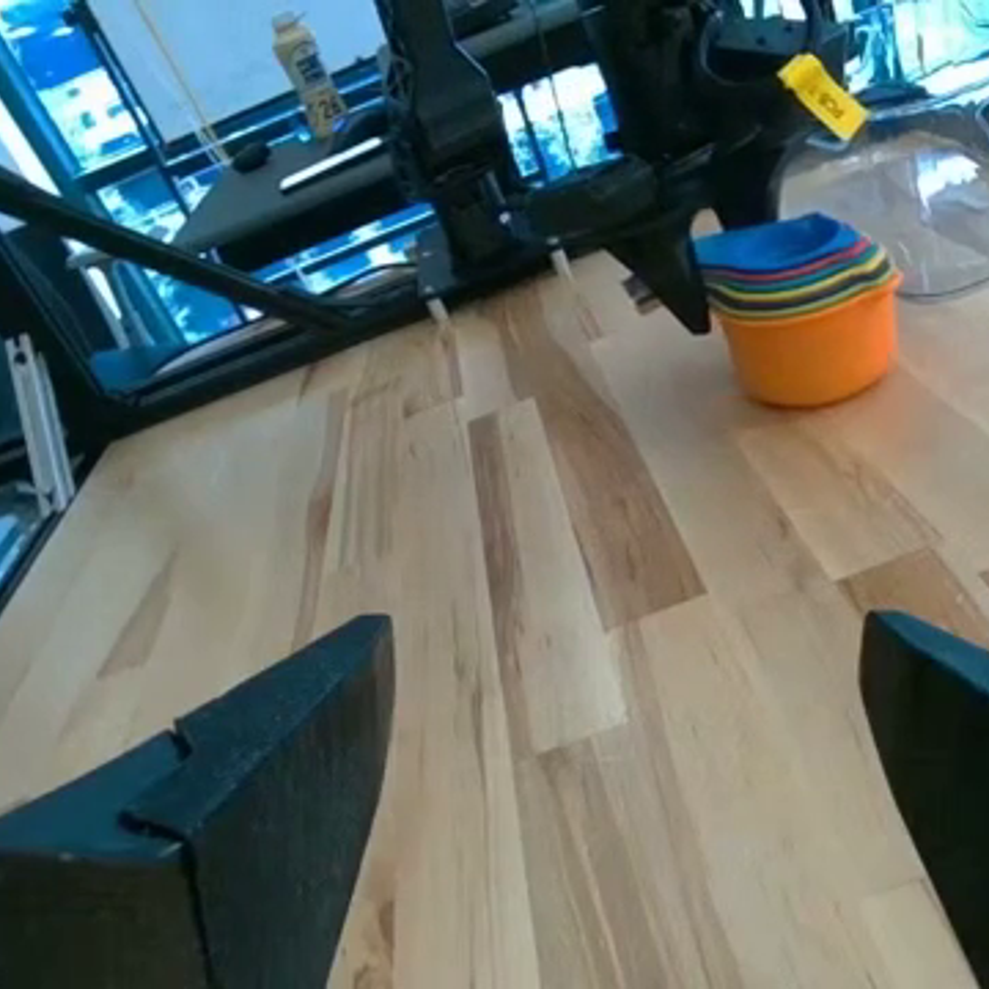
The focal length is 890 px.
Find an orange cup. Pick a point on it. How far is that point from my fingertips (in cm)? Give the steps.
Where the fingertips would meet: pixel (639, 649), depth ≈ 10.9 cm
Orange cup: pixel (806, 358), depth ≈ 40.6 cm
Ahead = object depth − fingertip depth = 40.6 − 10.9 = 29.7 cm
Right of the fingertips ≈ 10.5 cm
Down from the fingertips ≈ -8.2 cm
Total distance = √(ahead² + right² + down²) = √(29.7² + 10.5² + (-8.2)²) = 32.6 cm
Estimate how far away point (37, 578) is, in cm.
58.2
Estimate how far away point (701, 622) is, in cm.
33.9
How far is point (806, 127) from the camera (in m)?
0.419
